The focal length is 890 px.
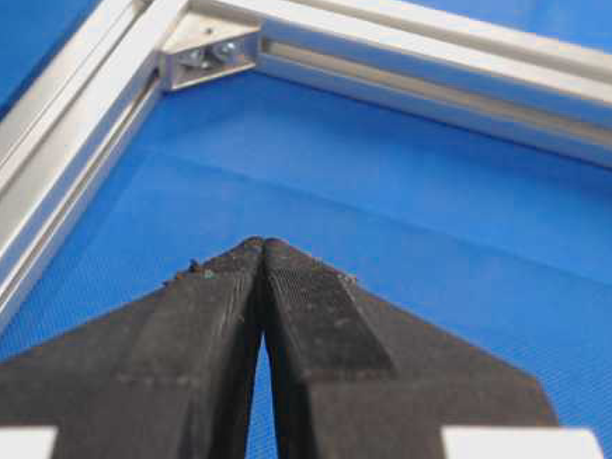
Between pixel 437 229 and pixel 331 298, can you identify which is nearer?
pixel 331 298

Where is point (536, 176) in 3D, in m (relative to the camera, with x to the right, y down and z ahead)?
(0.083, -0.019, 0.327)

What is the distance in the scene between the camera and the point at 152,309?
103mm

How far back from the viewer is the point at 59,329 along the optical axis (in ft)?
0.868

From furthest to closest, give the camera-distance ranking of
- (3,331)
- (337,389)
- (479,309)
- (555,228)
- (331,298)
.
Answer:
(555,228), (479,309), (3,331), (331,298), (337,389)

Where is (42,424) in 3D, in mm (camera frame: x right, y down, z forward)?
(-21, 15, 69)

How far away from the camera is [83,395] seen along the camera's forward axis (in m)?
0.072

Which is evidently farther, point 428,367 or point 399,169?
point 399,169

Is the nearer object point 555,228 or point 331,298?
point 331,298

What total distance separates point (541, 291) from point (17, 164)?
17.1 centimetres

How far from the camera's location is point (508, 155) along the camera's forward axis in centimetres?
33.3

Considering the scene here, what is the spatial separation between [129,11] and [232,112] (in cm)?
5.6

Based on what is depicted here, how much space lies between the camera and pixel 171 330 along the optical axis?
9.4 centimetres

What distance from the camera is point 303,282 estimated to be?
12.0 centimetres

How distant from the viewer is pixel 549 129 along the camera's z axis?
1.072 feet

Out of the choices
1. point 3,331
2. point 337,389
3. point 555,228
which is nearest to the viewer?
point 337,389

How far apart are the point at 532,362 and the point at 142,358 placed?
208 millimetres

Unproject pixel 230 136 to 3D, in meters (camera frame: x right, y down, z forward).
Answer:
(-0.027, -0.034, 0.326)

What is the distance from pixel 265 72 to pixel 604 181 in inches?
5.20

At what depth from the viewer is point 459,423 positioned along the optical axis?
70mm

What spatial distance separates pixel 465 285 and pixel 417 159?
58 millimetres

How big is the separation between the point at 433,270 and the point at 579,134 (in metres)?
0.081

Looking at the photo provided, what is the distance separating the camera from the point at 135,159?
313 millimetres
